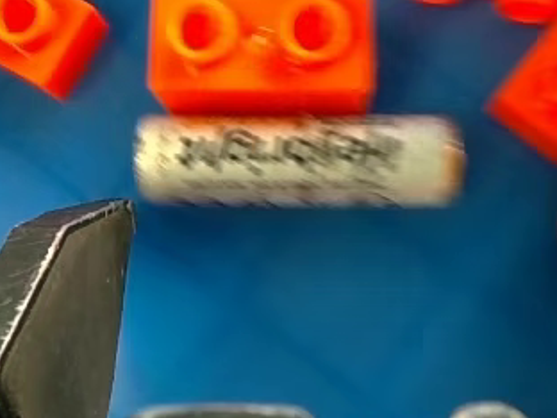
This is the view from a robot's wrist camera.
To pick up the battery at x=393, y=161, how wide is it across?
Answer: 1.4 cm
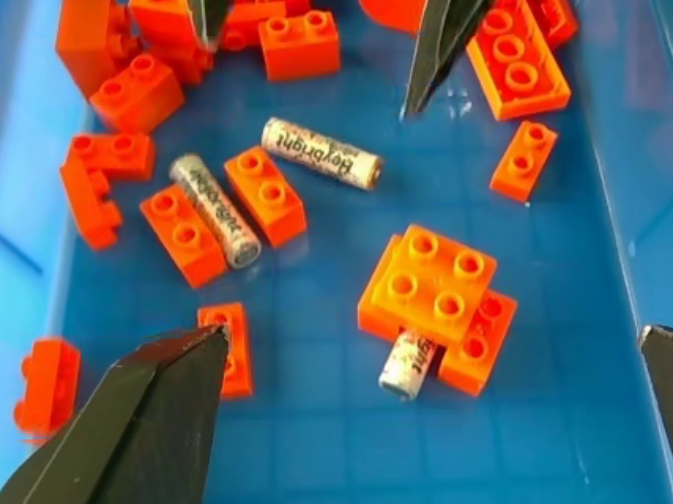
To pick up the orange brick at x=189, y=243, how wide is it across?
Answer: 1.5 cm
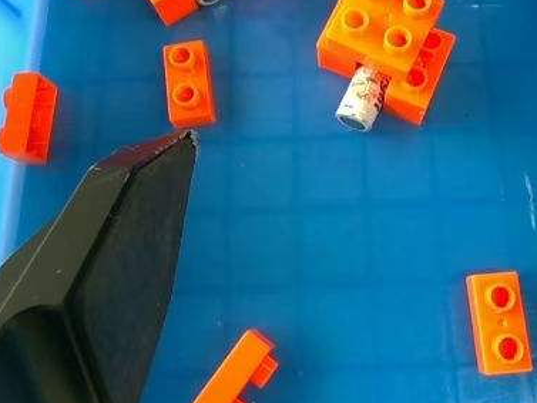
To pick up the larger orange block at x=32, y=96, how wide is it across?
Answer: 1.5 cm
